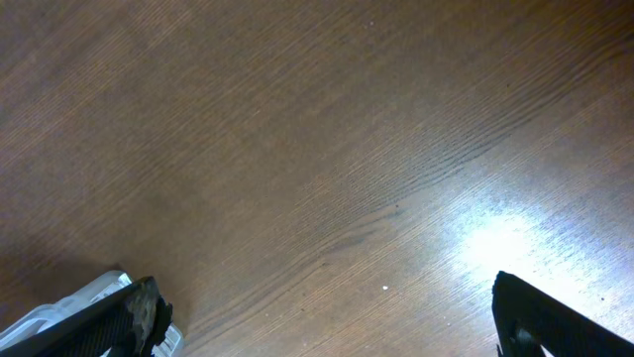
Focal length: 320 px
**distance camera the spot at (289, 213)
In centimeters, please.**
Roughly 33.2 centimeters from the viewpoint.

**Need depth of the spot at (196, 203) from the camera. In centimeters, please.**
About 32.8 centimeters.

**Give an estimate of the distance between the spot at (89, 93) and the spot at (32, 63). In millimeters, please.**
Somewhere around 58 millimeters.

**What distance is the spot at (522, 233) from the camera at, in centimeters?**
Depth: 34.3 centimeters.

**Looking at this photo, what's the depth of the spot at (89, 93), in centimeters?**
30.9 centimeters.

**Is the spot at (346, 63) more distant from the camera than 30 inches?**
no

